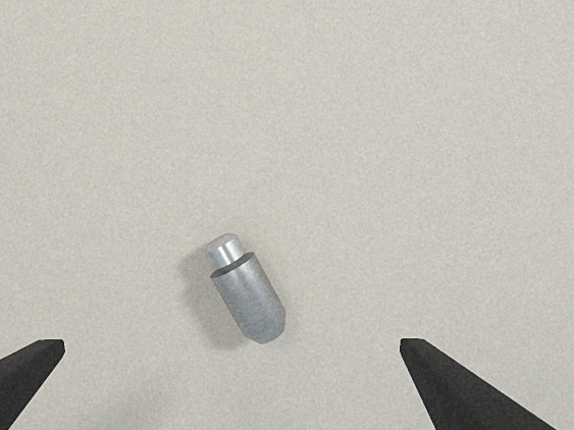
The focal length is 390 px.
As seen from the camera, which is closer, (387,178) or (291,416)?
(387,178)

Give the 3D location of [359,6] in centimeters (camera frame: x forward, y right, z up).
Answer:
(17.7, 3.2, 9.3)

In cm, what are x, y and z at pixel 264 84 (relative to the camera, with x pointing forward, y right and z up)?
(18.2, -1.0, 6.0)

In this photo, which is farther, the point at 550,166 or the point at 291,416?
the point at 291,416

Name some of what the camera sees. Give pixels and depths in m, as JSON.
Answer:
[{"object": "plug", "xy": [246, 289], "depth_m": 0.174}]

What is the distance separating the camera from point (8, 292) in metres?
0.198

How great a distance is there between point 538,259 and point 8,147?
264 millimetres

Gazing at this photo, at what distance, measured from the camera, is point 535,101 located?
18.5 centimetres

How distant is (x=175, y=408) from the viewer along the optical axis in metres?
0.210

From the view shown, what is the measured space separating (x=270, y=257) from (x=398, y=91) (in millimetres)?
99

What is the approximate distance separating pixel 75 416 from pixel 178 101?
6.97 inches

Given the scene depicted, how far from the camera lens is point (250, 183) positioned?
190 millimetres

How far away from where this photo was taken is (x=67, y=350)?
0.203 m

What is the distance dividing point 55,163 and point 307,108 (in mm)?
123

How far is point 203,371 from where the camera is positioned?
8.12 inches

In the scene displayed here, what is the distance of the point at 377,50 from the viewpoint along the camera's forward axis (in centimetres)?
18.0

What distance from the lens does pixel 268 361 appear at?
206 mm
